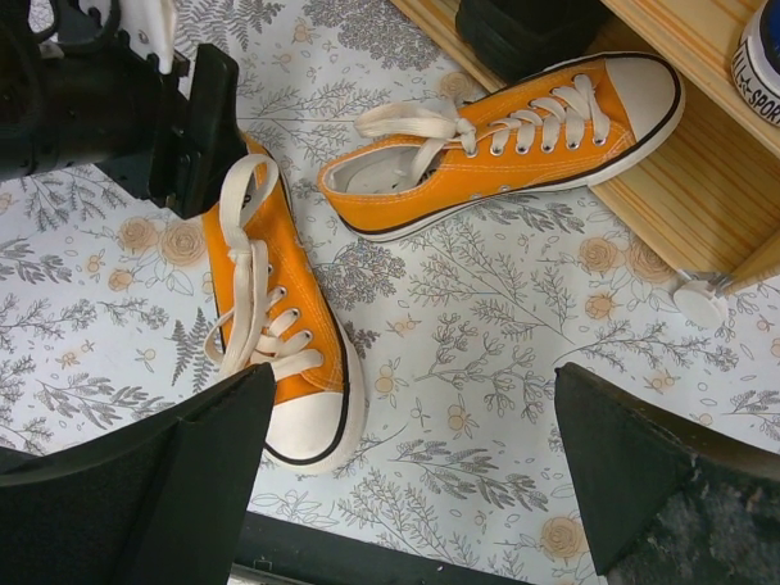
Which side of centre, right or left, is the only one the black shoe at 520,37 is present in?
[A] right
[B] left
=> [A] right
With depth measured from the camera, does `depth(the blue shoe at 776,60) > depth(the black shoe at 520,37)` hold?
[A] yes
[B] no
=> [B] no
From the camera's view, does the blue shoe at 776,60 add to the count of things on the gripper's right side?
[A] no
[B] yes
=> [B] yes
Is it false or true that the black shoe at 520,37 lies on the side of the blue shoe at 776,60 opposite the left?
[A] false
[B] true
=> [A] false
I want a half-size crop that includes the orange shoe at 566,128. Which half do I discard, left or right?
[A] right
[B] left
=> [B] left
